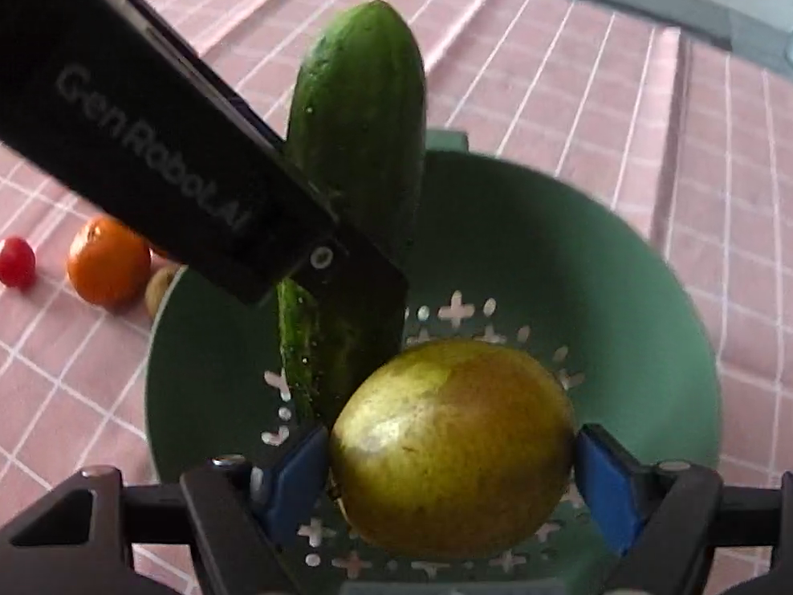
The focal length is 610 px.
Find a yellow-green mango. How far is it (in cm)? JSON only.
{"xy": [453, 445], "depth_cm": 11.9}
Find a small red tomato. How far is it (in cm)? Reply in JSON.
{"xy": [14, 262], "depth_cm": 27.5}
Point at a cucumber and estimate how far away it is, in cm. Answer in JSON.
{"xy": [353, 199], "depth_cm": 15.0}
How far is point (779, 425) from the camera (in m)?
0.27
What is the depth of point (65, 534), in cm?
6.9
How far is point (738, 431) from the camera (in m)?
0.27
